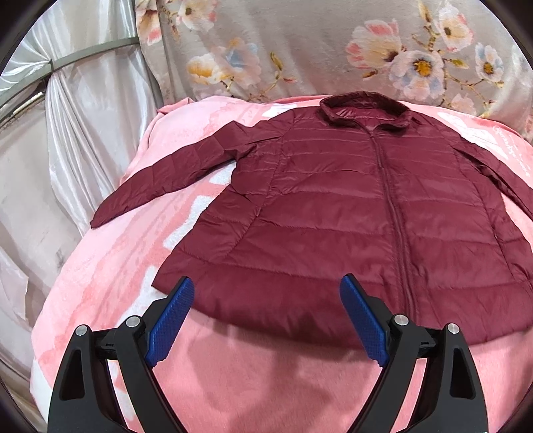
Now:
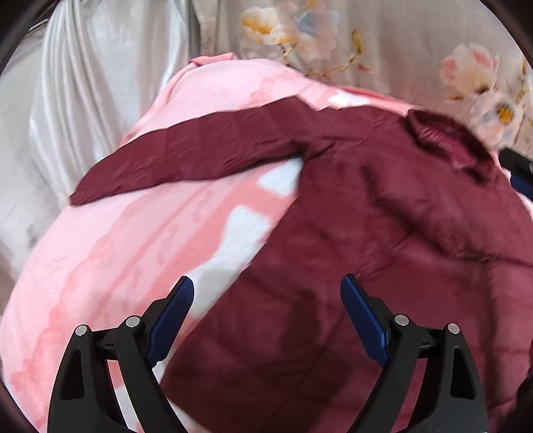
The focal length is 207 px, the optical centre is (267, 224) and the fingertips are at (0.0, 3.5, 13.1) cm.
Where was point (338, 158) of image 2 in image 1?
[258, 152]
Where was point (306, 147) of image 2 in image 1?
[236, 152]
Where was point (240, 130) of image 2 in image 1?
[198, 155]
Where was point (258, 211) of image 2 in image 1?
[209, 195]
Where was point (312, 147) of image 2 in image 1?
[239, 151]
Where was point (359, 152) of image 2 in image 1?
[275, 145]
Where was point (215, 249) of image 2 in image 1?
[185, 219]
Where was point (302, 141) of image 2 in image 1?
[231, 149]
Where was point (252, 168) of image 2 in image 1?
[207, 174]
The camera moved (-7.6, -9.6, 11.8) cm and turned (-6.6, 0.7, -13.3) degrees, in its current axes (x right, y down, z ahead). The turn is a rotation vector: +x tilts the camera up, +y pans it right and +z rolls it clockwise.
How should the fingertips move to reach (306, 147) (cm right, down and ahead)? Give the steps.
Same point in image 1: (236, 152)
Lens distortion: too large to triangulate
Depth ≈ 24.4 cm
Right of the camera ≈ 4.9 cm
Down from the camera ≈ -9.6 cm
From the fingertips = (right, down, depth) - fingertips = (4.9, -9.6, 24.4) - (0.0, 3.5, 13.1) = (4.9, -13.1, 11.3) cm
Between the fingers? no
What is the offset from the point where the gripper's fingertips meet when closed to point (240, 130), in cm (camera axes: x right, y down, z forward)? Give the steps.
Same point in image 1: (198, 155)
Lens distortion: too large to triangulate
Depth ≈ 29.5 cm
Right of the camera ≈ -4.2 cm
Down from the camera ≈ -14.5 cm
From the fingertips = (right, down, depth) - fingertips = (-4.2, -14.5, 29.5) - (0.0, 3.5, 13.1) = (-4.2, -18.0, 16.4) cm
Between the fingers? no
